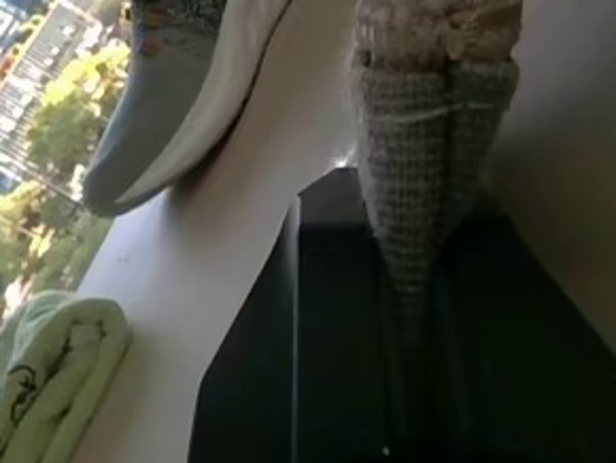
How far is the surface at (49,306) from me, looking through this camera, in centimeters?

about 43.6cm

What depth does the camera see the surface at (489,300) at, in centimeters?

about 6.7cm

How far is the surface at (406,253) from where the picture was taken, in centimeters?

about 7.1cm

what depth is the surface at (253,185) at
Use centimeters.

about 39.4cm

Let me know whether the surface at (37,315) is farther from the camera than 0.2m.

yes

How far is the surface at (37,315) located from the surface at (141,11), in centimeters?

about 16.8cm

